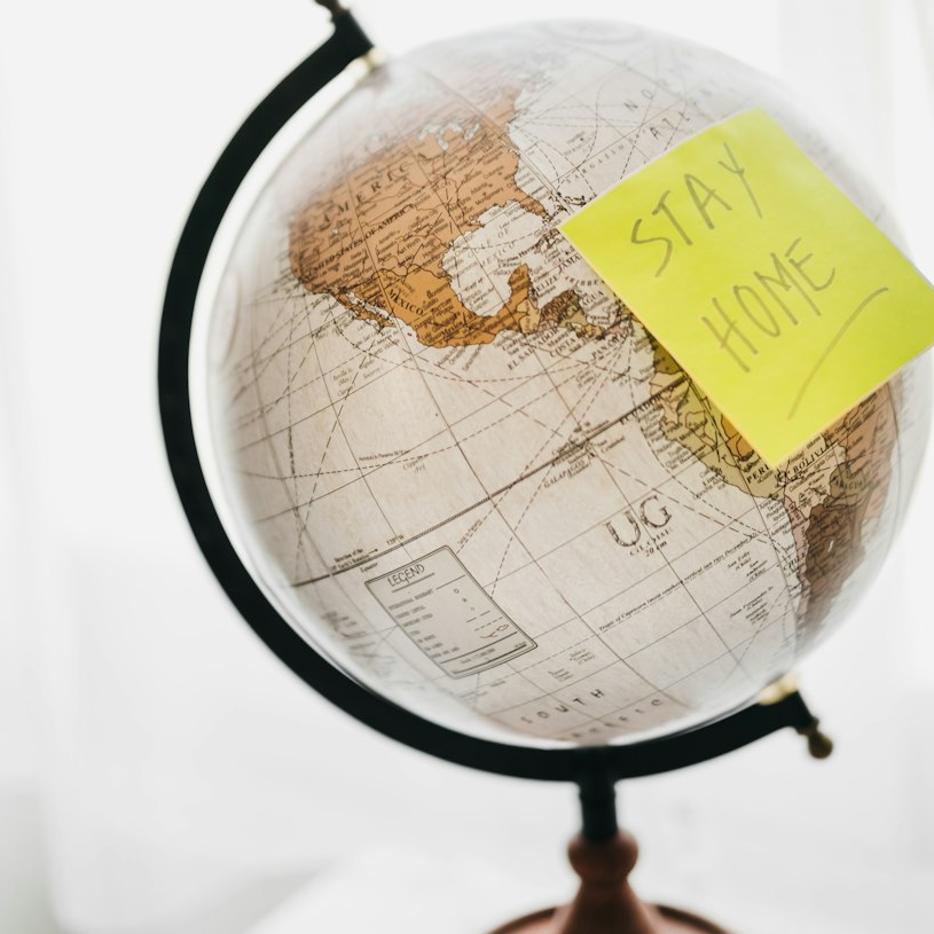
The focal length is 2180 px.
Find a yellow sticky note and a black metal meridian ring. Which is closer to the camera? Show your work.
Yellow sticky note: pixel (761, 281), depth ≈ 51.1 cm
Black metal meridian ring: pixel (254, 596), depth ≈ 58.4 cm
Compare the depths: 51.1 < 58.4
Closer to the camera: yellow sticky note
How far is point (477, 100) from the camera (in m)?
0.53
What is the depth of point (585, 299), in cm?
50.5
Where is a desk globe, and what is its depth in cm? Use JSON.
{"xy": [530, 556], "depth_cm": 51.0}
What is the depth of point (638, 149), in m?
0.52
